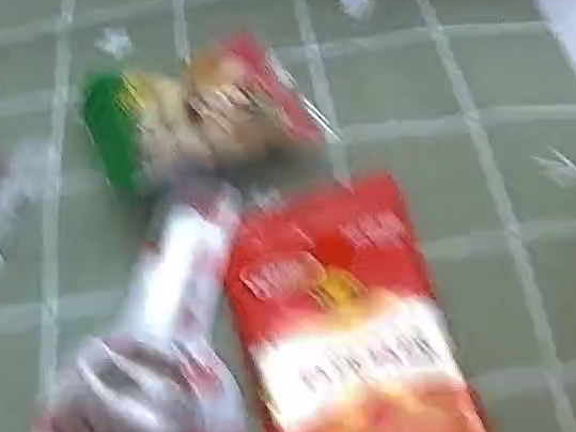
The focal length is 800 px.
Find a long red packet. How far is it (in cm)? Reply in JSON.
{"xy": [371, 406], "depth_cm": 21.1}
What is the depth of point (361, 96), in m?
0.28
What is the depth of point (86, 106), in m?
0.28
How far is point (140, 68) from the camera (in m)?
0.30
